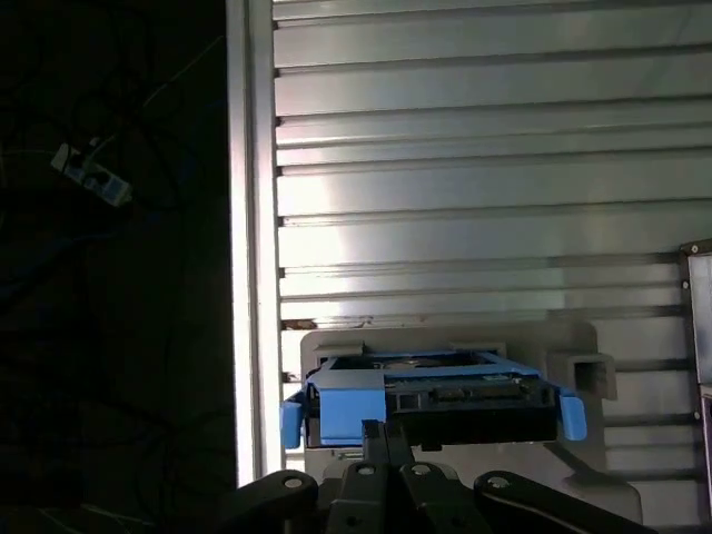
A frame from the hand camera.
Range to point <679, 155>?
Roughly 0.329 metres

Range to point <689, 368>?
Roughly 0.319 metres

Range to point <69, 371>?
Roughly 1.161 metres

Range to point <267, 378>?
Roughly 0.332 metres

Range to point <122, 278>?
Roughly 1.173 metres

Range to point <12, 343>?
Roughly 1.159 metres

